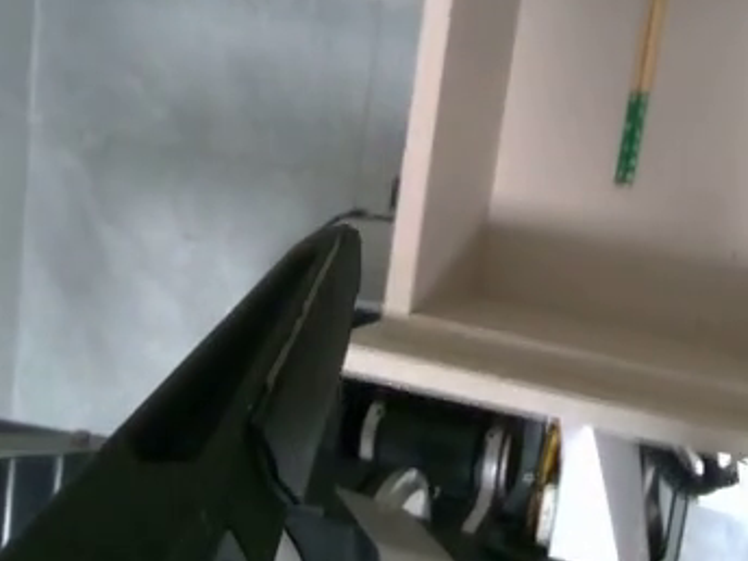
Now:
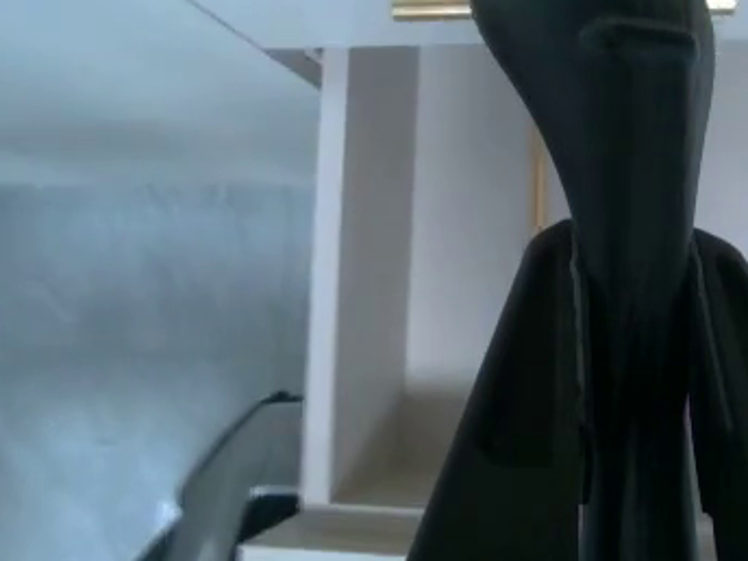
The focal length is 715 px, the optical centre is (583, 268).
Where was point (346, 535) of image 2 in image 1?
[419, 346]
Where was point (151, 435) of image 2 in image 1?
[230, 236]
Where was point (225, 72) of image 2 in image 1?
out of view
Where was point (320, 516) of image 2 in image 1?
[399, 327]
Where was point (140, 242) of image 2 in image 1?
[228, 42]
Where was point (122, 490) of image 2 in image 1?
[202, 283]
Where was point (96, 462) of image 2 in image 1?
[179, 253]
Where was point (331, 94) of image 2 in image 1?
out of view
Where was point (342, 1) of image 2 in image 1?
out of view
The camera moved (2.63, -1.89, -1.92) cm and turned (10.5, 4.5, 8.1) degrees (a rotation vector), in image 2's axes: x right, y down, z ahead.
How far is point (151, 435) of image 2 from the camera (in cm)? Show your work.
Same point in image 1: (230, 236)
Lens distortion: small
Without the rotation = (230, 236) rotated by (-10.5, -4.5, -8.1) degrees = (160, 426)
Shift in x = 160 − 151 = 9 px, too small to triangulate
Depth by eye ≈ 99.8 cm
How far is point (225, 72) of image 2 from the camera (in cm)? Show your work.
Same point in image 1: out of view, so can't triangulate
Depth by eye ≈ 45.5 cm
